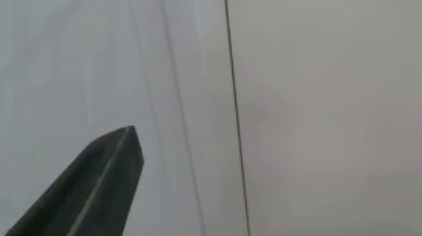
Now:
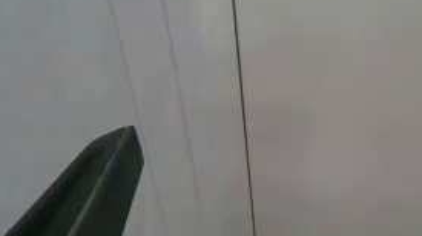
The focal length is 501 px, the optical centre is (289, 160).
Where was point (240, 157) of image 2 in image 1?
[240, 208]
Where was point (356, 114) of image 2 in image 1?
[332, 174]
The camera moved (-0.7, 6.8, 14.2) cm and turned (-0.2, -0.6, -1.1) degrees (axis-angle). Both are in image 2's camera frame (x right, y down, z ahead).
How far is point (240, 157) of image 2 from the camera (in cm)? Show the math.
Same point in image 1: (240, 208)
Lens distortion: small
Without the rotation = (240, 208) rotated by (0.2, 0.6, 1.1) degrees = (244, 205)
Shift in y = 205 - 157 = 48 px
Pixels from centre = 205 - 160 = 45 px
Depth = (focal length · move down - pixels from centre · move ahead) / shift = (501 · 6.8 - 45 · 14.2) / 48 = (3406.8 - 639) / 48 = 2767.8 / 48 = 57.7 cm
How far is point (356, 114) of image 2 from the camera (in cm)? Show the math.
Same point in image 1: (332, 174)
Lens distortion: small
Without the rotation = (332, 174) rotated by (0.2, 0.6, 1.1) degrees = (337, 173)
Shift in y = 173 - 114 = 59 px
Pixels from centre = 173 - 160 = 13 px
Depth = (focal length · move down - pixels from centre · move ahead) / shift = (501 · 6.8 - 13 · 14.2) / 59 = (3406.8 - 184.6) / 59 = 3222.2 / 59 = 54.6 cm
